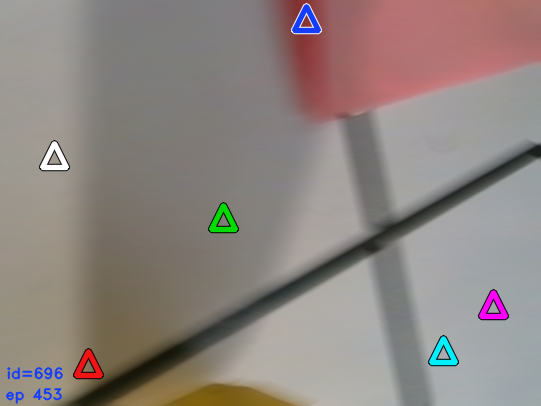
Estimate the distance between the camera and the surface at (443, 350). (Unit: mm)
135 mm
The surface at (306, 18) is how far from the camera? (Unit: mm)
102 mm
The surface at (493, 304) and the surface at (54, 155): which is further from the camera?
the surface at (493, 304)
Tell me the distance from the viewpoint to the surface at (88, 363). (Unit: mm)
82 mm
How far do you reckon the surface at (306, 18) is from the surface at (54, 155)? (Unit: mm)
54 mm
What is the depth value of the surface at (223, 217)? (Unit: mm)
95 mm
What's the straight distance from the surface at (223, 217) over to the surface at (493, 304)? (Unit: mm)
88 mm
